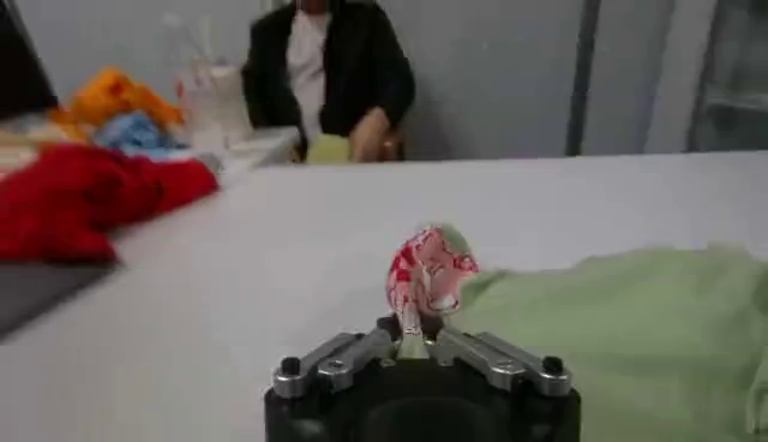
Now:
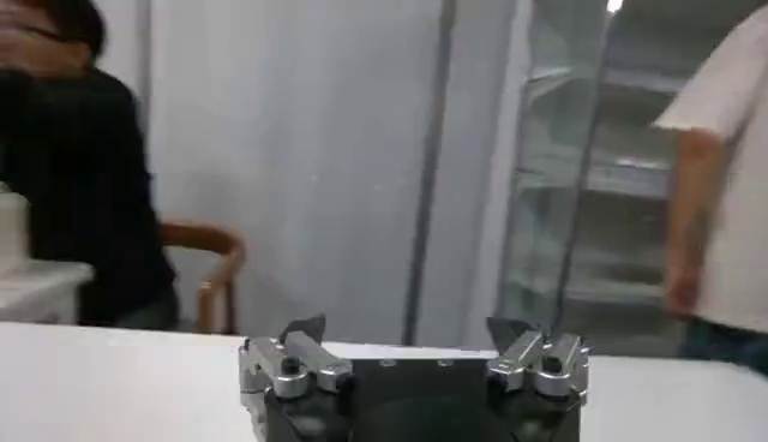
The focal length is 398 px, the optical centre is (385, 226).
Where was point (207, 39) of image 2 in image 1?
out of view
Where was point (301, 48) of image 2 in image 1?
out of view
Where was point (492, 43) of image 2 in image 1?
out of view
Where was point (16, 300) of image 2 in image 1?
[267, 155]
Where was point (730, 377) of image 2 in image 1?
out of view
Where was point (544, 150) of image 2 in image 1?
out of view
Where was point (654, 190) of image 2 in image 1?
out of view
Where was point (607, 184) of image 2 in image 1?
out of view
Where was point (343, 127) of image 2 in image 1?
out of view
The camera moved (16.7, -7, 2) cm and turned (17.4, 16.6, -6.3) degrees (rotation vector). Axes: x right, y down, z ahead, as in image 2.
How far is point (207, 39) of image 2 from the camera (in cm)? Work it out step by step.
Match in image 1: out of view, so can't triangulate
Estimated depth ≈ 164.0 cm
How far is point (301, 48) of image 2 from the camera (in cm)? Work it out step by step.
Match in image 1: out of view, so can't triangulate
Estimated depth ≈ 169.4 cm
